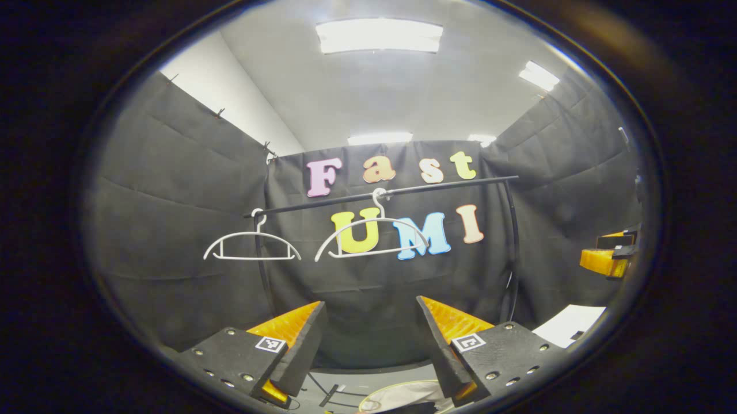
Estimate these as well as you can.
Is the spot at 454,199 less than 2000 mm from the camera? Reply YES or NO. YES
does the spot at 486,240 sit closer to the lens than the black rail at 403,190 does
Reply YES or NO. NO
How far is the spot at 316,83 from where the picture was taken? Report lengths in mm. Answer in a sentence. The camera is separated from the spot at 316,83 by 1835 mm.
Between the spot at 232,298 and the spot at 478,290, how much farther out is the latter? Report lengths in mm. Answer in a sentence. The offset in depth of the spot at 478,290 relative to the spot at 232,298 is 275 mm.
